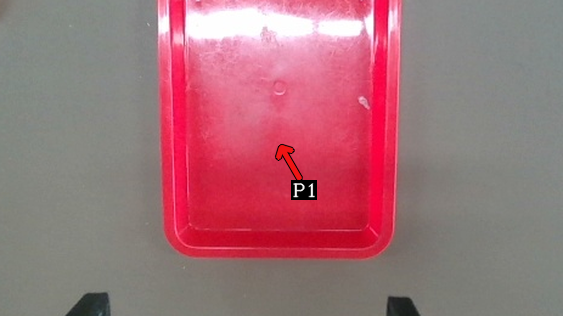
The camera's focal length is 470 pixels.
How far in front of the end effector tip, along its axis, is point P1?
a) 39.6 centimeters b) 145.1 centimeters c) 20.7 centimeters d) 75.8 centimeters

a

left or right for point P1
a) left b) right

b

